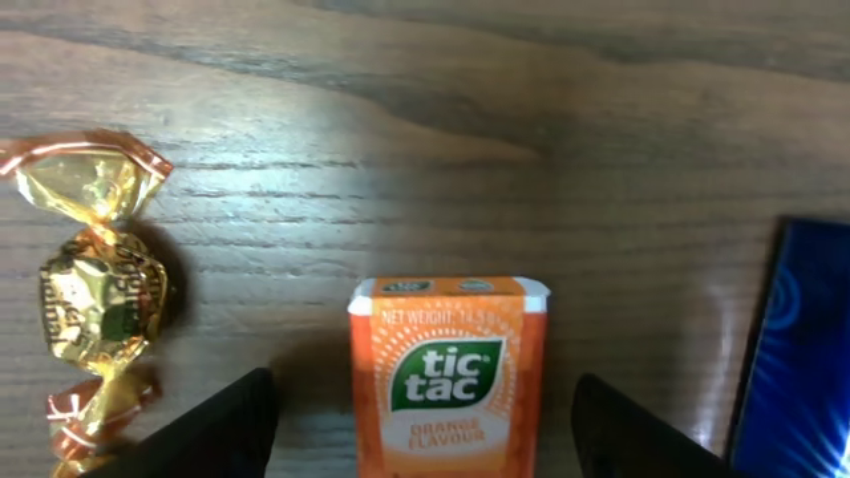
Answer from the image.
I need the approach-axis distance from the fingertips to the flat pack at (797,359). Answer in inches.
0.2 in
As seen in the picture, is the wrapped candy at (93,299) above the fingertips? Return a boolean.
True
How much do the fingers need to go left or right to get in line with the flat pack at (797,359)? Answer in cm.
Right: 8.2 cm
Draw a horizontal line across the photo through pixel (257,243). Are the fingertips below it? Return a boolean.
True
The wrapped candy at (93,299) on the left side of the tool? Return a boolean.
True
